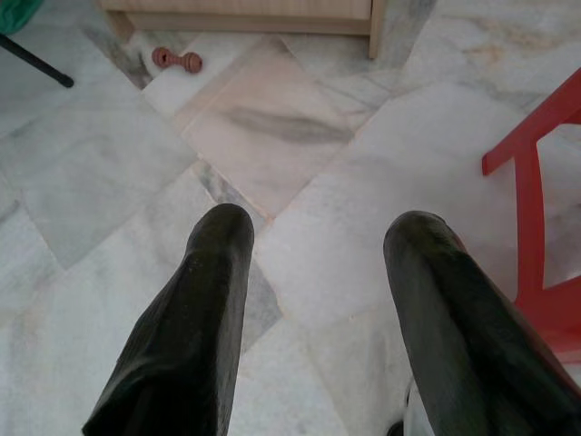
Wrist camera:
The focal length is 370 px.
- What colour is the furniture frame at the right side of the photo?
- The frame on the right is red.
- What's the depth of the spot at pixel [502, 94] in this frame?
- 67.4 centimeters
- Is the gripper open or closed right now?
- open
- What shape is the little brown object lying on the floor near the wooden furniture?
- like a small dumbbell
